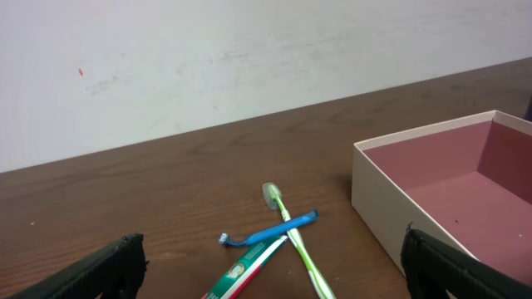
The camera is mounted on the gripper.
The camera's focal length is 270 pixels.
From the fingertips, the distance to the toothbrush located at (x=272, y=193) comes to 11 in.
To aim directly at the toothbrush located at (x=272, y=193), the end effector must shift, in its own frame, down.
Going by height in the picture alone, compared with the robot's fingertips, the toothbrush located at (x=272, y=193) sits higher.
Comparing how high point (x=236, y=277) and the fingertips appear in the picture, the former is lower.
